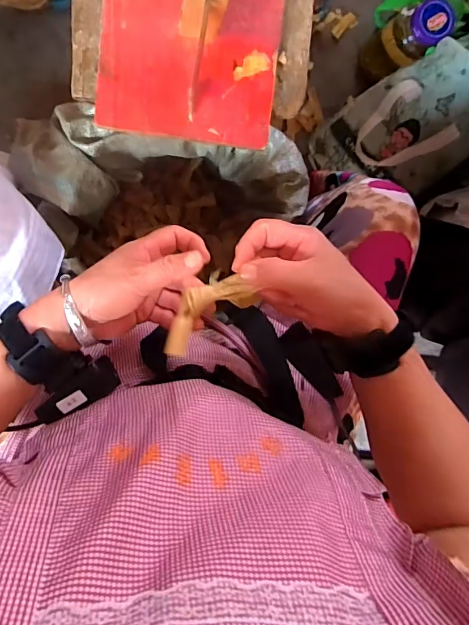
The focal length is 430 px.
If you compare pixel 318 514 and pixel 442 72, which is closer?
pixel 318 514

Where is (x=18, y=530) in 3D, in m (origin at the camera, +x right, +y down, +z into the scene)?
(-0.116, 0.115, 0.229)

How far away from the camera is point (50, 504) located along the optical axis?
0.248 meters

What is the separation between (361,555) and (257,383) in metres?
0.193

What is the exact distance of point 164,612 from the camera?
8.20 inches

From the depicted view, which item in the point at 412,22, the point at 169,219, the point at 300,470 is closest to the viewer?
the point at 300,470

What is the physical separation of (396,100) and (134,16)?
507 millimetres

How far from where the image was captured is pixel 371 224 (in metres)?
0.449

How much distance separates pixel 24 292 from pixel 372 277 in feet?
1.144

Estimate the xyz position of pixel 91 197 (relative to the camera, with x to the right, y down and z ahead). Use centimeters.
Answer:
(-16.1, -13.1, 45.4)

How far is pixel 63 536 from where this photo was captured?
0.233 m

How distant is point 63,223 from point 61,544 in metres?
0.350

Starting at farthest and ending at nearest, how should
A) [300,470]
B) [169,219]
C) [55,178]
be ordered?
[169,219] → [55,178] → [300,470]

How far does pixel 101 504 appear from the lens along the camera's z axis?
0.252 meters

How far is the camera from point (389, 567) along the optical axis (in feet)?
0.871

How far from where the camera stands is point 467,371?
0.567m

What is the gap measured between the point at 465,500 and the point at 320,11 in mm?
857

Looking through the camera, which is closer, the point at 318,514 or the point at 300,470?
the point at 318,514

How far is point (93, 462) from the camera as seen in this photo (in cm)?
28.1

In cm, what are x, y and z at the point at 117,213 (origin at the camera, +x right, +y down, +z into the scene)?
(-17.4, -14.8, 60.4)

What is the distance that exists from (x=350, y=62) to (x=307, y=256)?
729 mm

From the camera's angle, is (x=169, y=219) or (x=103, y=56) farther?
(x=169, y=219)

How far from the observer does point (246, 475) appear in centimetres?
29.6
